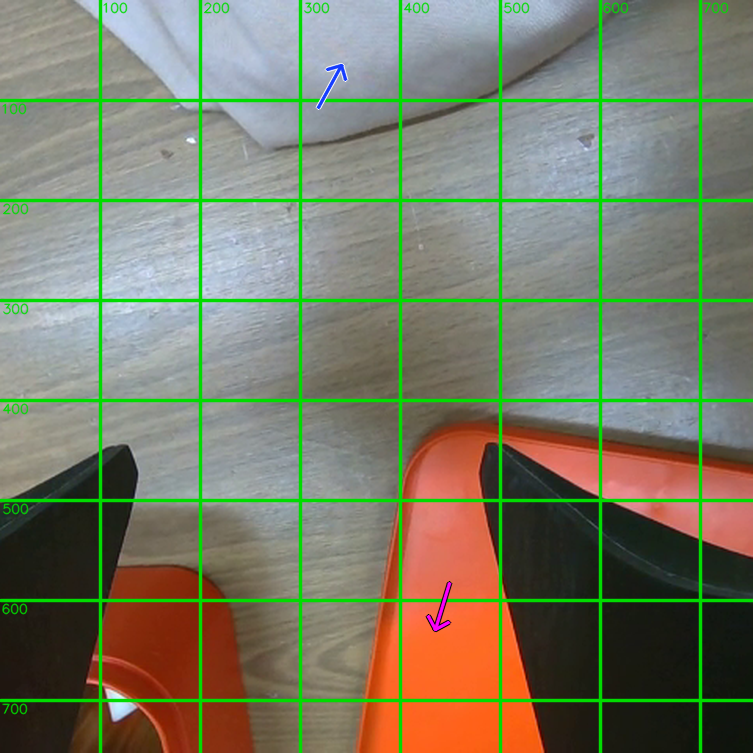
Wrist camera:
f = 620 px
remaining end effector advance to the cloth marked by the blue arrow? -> ~3.3 inches
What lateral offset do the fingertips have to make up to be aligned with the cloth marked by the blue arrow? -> right by 0.4 inches
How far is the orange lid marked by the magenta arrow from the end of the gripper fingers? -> ~4.2 inches
